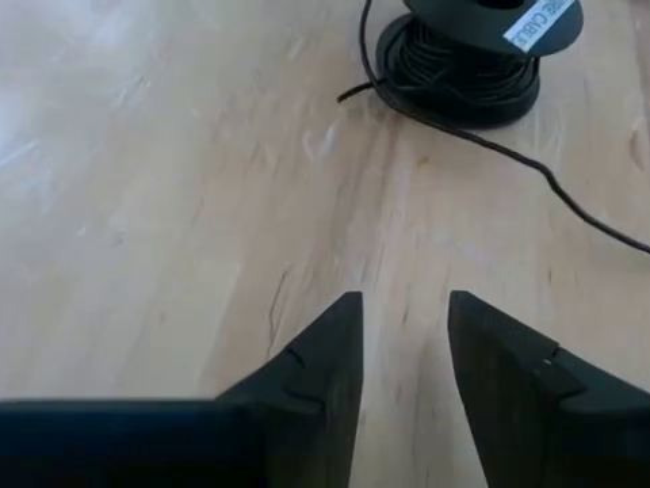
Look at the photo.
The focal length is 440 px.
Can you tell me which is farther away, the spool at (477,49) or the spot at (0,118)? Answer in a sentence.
The spot at (0,118) is the more distant one.
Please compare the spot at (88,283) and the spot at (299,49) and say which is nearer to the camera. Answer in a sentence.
I'd say the spot at (88,283).
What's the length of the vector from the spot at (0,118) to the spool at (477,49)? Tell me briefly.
158 mm
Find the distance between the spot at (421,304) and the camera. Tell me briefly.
About 126 mm from the camera.
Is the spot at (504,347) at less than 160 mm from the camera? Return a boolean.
true
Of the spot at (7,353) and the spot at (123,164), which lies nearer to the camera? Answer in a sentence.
The spot at (7,353) is the nearer one.
